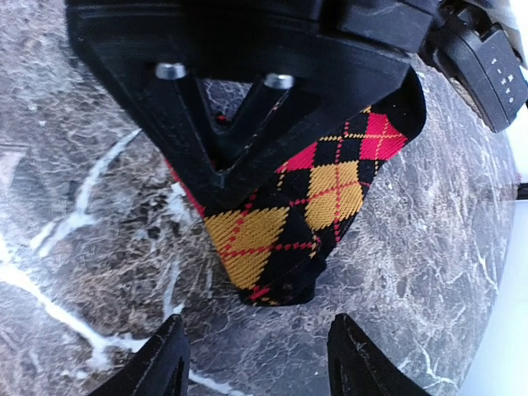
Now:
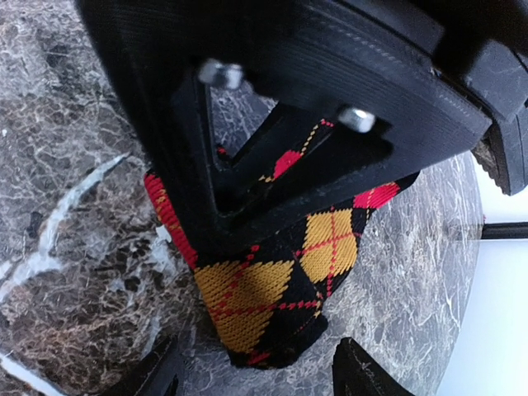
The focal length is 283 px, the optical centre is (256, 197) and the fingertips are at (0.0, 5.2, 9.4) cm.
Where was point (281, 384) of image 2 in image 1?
[299, 331]
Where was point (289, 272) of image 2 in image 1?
[285, 217]
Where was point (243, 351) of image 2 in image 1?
[247, 287]
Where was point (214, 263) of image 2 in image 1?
[219, 213]
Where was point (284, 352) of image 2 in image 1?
[282, 288]
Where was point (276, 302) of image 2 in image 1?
[273, 243]
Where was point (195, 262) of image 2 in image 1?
[204, 213]
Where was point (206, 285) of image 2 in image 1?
[214, 232]
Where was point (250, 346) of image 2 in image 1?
[252, 282]
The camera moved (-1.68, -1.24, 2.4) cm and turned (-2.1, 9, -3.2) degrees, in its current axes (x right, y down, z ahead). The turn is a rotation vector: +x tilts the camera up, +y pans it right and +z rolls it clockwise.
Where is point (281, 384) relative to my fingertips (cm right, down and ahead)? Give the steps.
In image 1: (299, 331)
Lens distortion: too large to triangulate
Depth ~ 12.5 cm
Right of the camera ~ 1.3 cm
Down from the camera ~ 9.7 cm
From the fingertips = (right, down, depth) - fingertips = (1.3, 9.7, 12.5) - (0.0, 5.2, 9.4) = (1.3, 4.5, 3.1) cm
Between the fingers? no
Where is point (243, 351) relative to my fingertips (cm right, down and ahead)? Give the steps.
In image 1: (247, 287)
Lens distortion: too large to triangulate
Depth ~ 8.6 cm
Right of the camera ~ -0.4 cm
Down from the camera ~ 5.2 cm
From the fingertips = (right, down, depth) - fingertips = (-0.4, 5.2, 8.6) - (0.0, 5.2, 9.4) = (-0.4, 0.0, -0.8) cm
Between the fingers? yes
